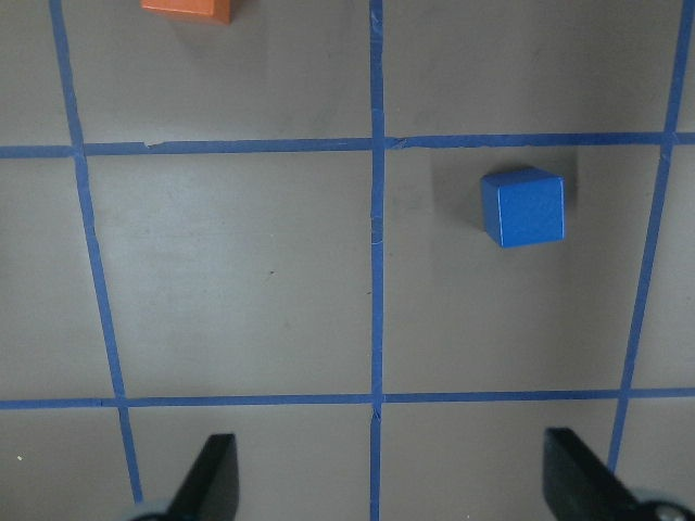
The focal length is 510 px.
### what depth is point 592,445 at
50.2 cm or so.

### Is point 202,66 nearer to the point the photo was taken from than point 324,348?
yes

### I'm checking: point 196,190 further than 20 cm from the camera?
yes

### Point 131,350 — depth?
Around 46.9 cm.

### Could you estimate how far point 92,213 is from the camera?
Looks like 43.0 cm.

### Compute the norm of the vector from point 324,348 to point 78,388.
Somewhere around 23.9 cm.

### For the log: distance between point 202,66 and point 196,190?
Approximately 9.8 cm.

